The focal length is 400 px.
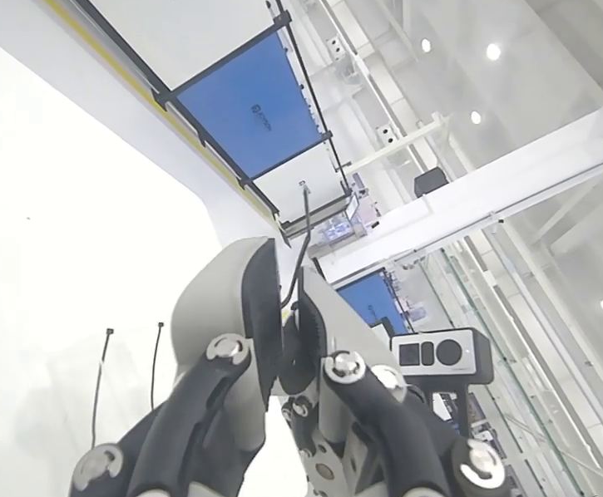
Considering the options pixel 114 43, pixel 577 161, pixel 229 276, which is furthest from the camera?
pixel 577 161

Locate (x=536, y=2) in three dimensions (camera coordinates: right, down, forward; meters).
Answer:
(1.966, -2.065, 3.317)

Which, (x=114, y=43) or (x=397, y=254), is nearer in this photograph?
(x=114, y=43)

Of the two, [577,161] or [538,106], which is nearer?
[577,161]

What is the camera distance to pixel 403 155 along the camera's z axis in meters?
4.835

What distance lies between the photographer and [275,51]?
2.523m

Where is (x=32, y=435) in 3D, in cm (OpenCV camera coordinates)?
(-18.4, 12.8, 24.3)

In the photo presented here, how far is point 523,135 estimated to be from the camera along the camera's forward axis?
12.772ft

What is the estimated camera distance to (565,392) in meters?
4.522

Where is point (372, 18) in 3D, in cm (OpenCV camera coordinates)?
(94.6, -309.0, 527.3)

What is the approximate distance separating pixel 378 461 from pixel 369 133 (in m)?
5.086

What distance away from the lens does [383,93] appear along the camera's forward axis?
17.063ft

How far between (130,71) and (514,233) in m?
4.311

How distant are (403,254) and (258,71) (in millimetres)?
1938

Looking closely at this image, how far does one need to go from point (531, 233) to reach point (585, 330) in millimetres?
1196

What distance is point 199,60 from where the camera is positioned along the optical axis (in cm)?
237.4

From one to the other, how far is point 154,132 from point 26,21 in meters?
0.793

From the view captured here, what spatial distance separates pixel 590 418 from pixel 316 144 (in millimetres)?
4412

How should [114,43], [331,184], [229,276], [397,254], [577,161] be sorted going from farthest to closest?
[331,184] → [397,254] → [577,161] → [114,43] → [229,276]

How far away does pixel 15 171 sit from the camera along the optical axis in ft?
1.106

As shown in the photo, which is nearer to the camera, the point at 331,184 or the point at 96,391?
the point at 96,391

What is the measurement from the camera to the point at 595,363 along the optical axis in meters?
4.077

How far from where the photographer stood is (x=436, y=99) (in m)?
4.966
